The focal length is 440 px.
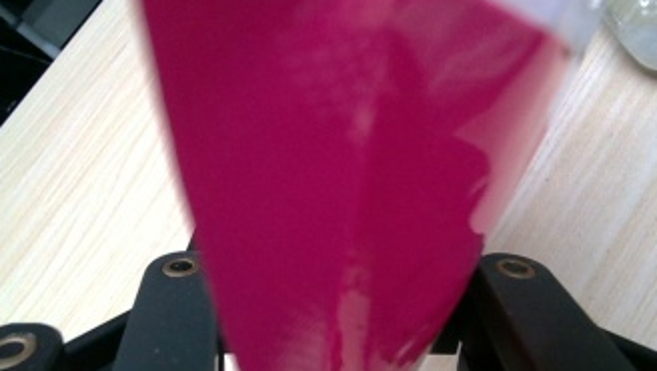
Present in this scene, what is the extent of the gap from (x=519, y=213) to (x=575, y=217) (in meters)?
0.017

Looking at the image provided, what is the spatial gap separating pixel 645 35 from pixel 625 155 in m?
0.052

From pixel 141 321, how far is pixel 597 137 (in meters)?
0.166

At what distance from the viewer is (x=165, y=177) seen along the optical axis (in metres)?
0.259

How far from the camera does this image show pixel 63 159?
1.060 ft

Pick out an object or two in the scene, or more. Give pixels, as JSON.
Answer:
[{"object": "bag", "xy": [341, 163]}]

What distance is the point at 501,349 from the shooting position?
0.222 feet

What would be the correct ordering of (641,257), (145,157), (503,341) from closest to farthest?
(503,341), (641,257), (145,157)

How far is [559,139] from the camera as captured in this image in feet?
0.558

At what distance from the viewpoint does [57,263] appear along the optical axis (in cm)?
26.5

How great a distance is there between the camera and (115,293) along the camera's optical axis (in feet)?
0.755

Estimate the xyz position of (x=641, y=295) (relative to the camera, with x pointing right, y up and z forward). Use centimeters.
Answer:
(9.4, -3.3, 13.7)

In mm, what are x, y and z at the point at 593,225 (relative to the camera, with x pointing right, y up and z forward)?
(88, -14, 151)

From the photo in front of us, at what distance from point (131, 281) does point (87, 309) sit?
3.4cm

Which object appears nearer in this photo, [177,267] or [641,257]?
[177,267]

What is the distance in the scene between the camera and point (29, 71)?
1.349m

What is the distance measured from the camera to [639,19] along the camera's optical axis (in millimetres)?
180

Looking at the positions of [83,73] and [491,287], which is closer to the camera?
[491,287]
